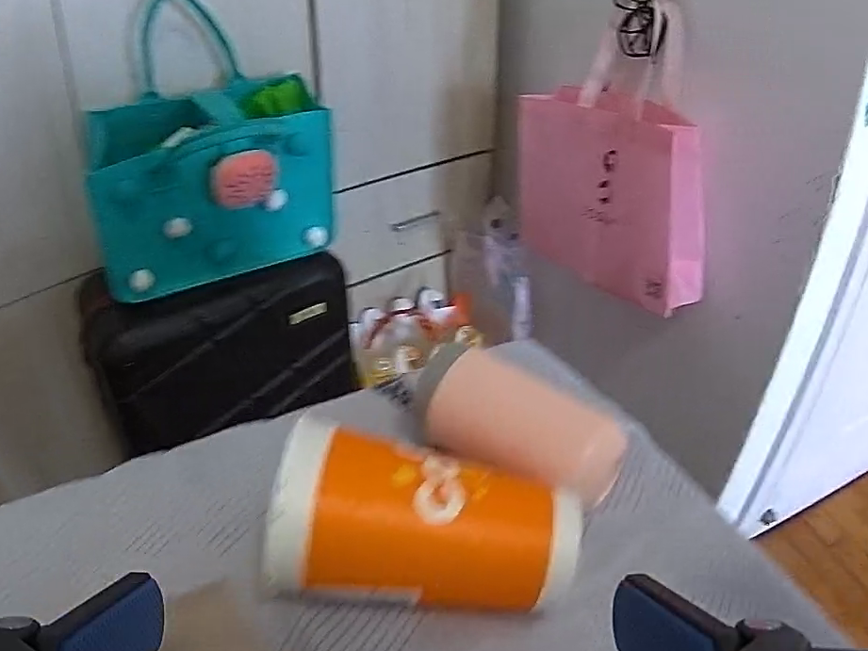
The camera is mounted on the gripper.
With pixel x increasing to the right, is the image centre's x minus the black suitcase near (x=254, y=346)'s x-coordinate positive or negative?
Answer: positive
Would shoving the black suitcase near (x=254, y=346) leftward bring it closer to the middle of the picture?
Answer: no
